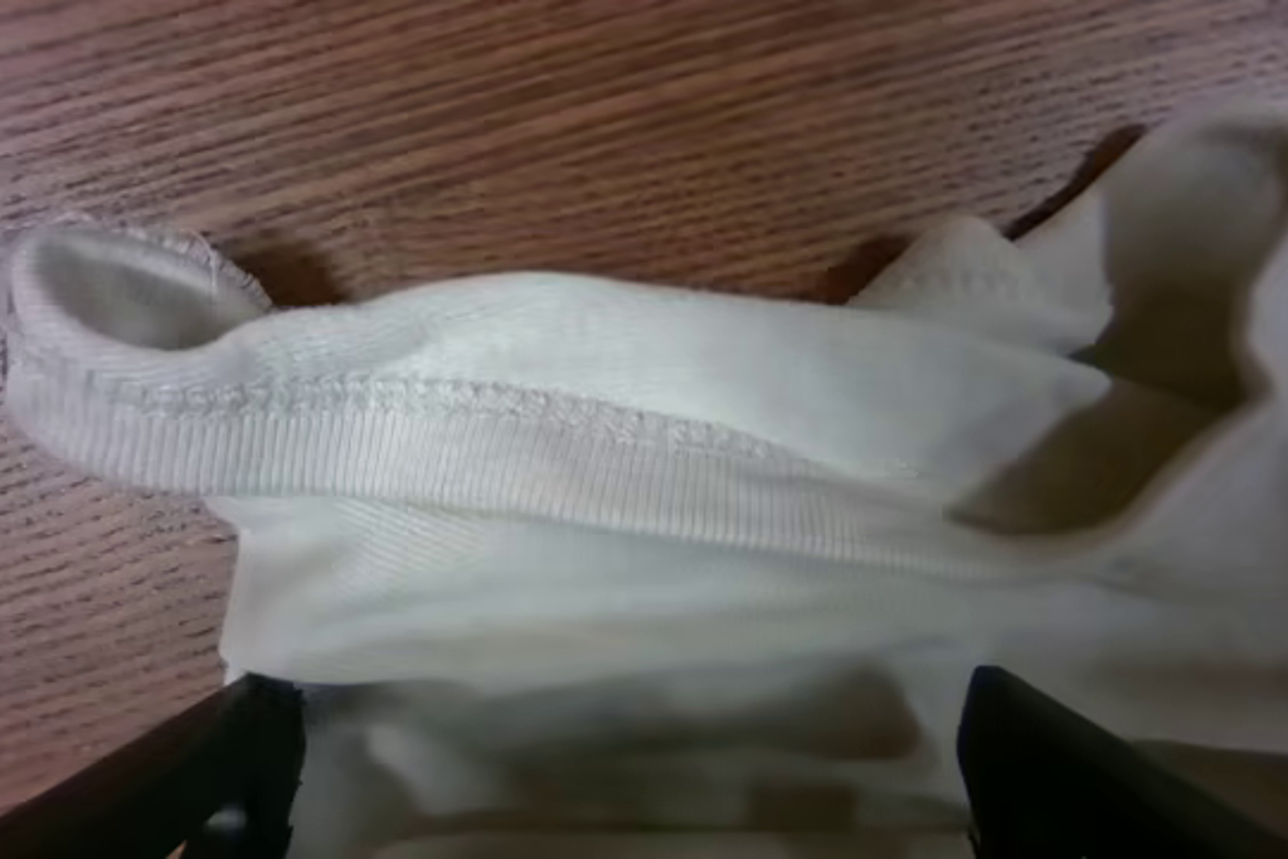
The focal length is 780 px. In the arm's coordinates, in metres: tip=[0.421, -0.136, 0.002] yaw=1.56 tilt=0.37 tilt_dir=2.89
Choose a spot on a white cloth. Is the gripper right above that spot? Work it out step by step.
White cloth: at (1031, 466)
Where the gripper would land: (626, 679)
Offset right in the image ≈ 0.055 m
Offset up in the image ≈ 0.029 m
Image right, in the arm's axes = (cos(yaw), sin(yaw)) = (cos(1.56), sin(1.56)) = (0.011, 1.000)
Image up, in the arm's axes = (-sin(yaw), cos(yaw)) = (-1.000, 0.011)
Move = offset right × image right + offset up × image up = 0.055 × (0.011, 1.000) + 0.029 × (-1.000, 0.011) = (-0.028, 0.055) m
Target = tip + move = (0.421, -0.136) + (-0.028, 0.055) = (0.393, -0.081) m
Distance to move = √((-0.028)² + 0.055²) = 0.062 m
Lined up (within 0.02 m)? 0.062 ≥ 0.02, so no
